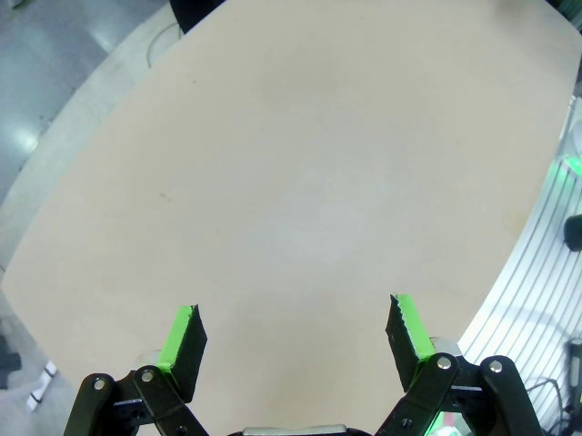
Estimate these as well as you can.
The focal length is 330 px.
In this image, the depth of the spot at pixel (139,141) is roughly 438 mm.
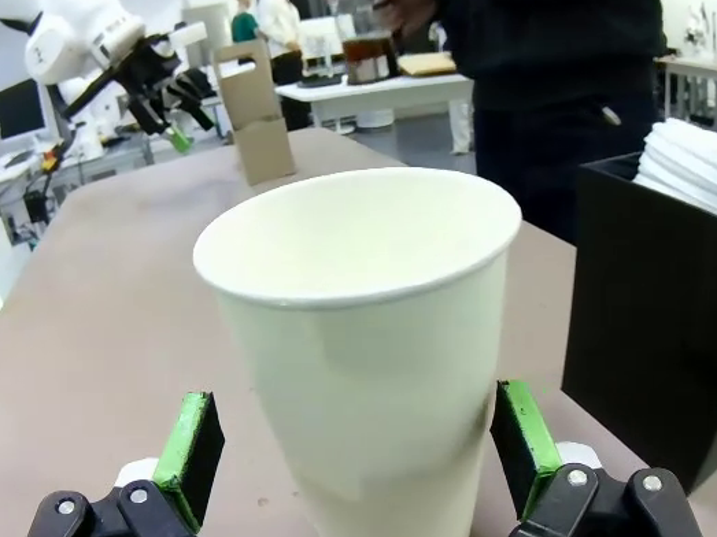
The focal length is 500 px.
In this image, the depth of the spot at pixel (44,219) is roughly 2121 mm.
